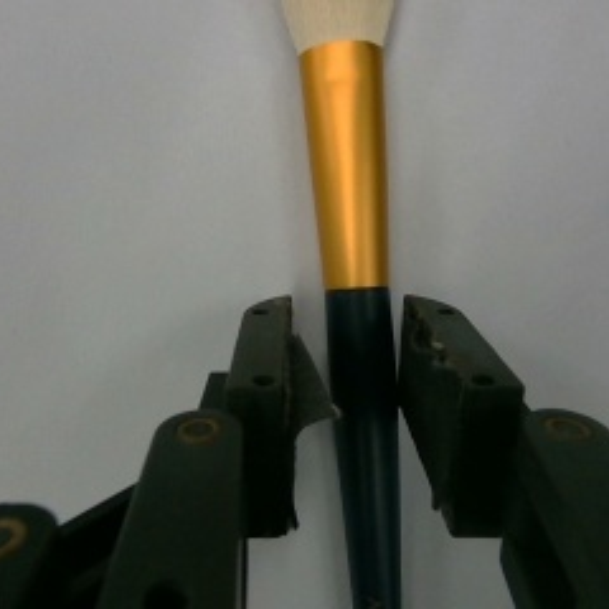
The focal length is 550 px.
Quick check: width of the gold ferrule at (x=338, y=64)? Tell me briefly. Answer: The gold ferrule at (x=338, y=64): about 0.012 m.
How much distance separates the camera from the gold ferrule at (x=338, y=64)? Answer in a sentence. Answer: The camera is 0.102 m from the gold ferrule at (x=338, y=64).
